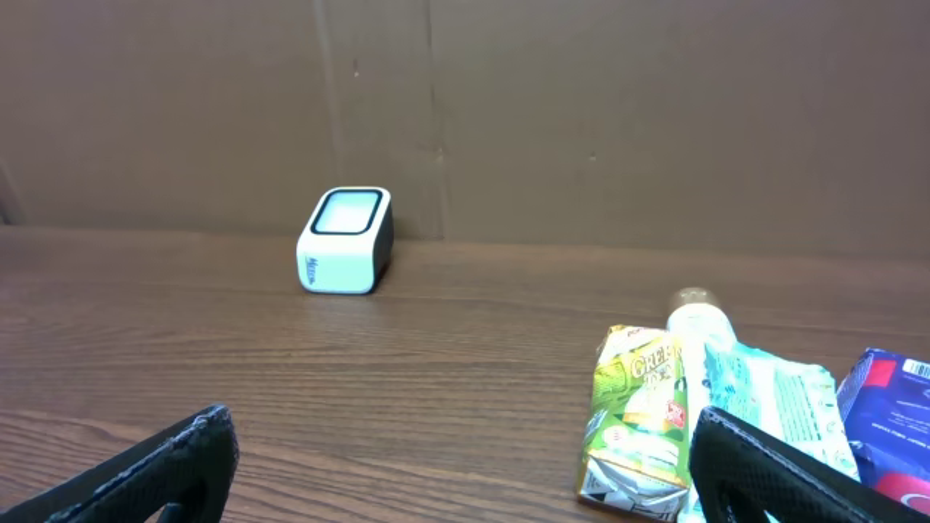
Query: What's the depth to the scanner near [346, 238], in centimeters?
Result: About 51.5 centimeters
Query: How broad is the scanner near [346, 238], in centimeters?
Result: About 10.9 centimeters
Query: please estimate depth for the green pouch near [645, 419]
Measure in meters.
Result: About 0.272 meters
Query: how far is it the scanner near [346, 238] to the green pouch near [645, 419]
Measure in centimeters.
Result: About 35.5 centimeters
